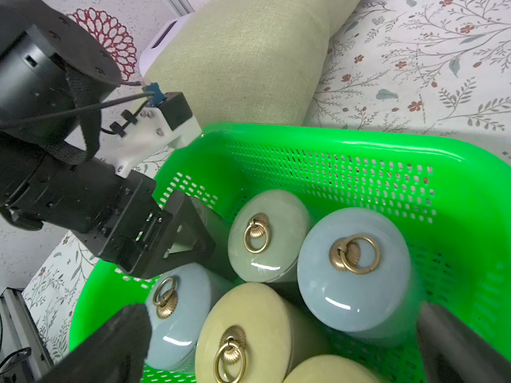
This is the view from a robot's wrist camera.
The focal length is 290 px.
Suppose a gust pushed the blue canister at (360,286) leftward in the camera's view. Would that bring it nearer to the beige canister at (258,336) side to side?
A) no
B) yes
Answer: B) yes
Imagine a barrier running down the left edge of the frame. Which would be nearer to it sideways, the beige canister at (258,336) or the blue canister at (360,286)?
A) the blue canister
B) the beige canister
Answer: B) the beige canister
